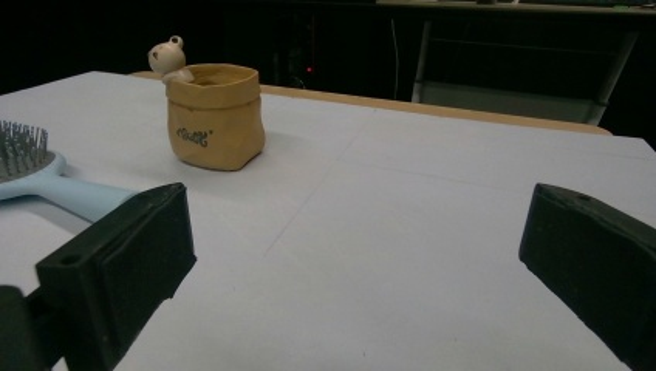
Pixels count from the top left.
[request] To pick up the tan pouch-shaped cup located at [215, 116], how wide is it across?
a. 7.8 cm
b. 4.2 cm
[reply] a
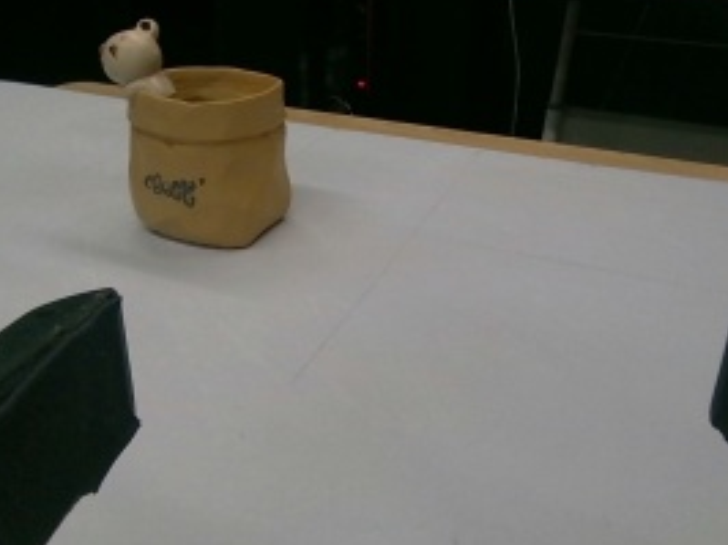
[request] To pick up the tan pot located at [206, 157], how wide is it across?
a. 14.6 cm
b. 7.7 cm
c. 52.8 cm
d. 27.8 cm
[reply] b
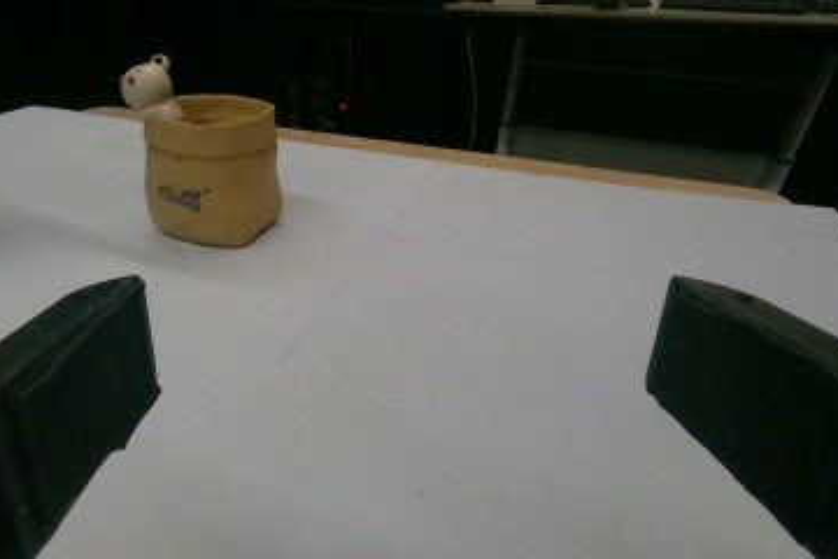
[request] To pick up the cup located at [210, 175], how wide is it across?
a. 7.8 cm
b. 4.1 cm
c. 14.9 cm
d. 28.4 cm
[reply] a
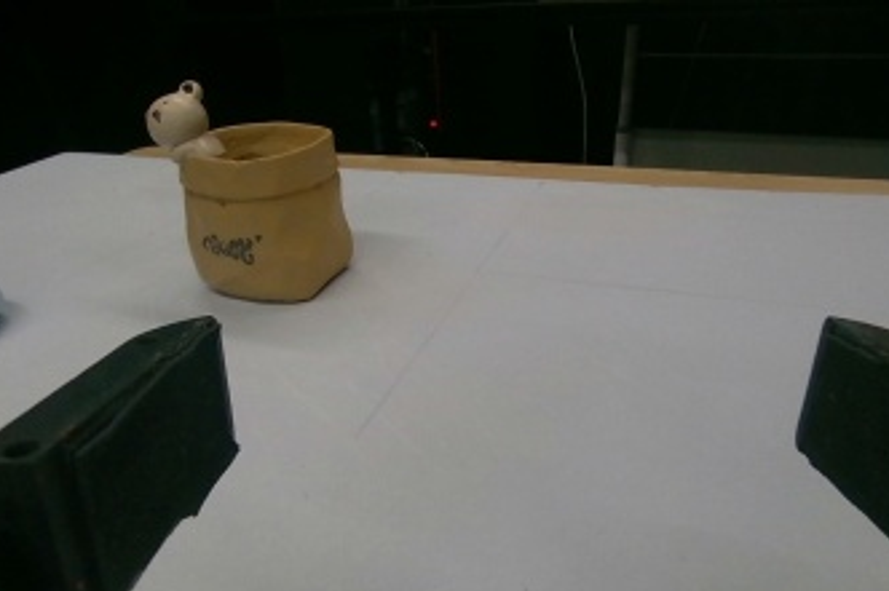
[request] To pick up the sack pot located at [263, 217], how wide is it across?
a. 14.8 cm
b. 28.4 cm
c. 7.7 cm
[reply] c
